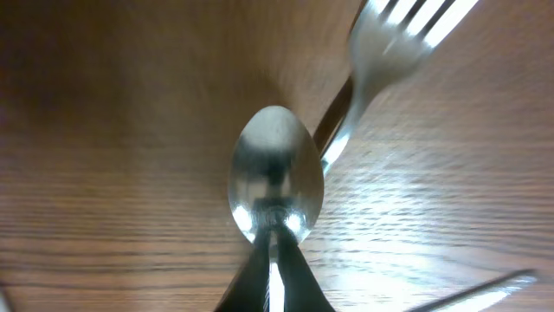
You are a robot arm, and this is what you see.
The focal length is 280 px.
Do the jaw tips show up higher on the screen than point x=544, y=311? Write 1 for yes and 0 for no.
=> 1
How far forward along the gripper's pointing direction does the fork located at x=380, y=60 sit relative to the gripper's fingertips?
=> about 0.7 in
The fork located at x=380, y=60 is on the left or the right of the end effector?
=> right
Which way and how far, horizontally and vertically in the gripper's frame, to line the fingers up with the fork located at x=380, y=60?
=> right 1.3 in; up 2.4 in
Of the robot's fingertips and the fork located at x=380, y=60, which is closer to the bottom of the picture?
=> the robot's fingertips
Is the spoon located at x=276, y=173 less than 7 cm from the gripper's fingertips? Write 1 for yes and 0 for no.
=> 1
